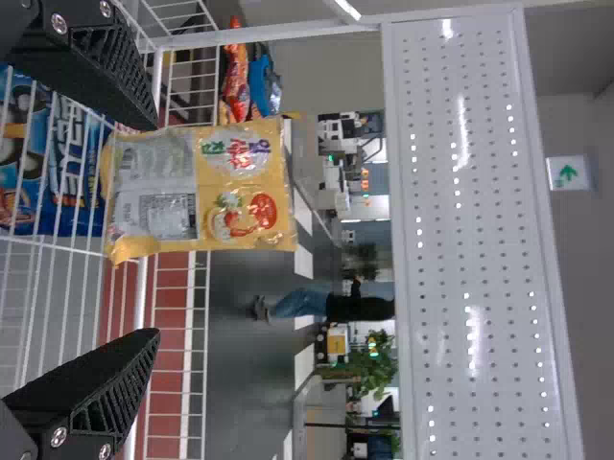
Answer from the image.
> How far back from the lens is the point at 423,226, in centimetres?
47.5 cm
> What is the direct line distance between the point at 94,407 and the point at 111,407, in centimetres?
0.7 cm
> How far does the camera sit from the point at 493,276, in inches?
17.9 in
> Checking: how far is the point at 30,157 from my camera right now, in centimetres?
44.6 cm
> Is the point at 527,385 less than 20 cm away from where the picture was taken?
no
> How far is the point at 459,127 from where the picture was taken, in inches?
19.4 in
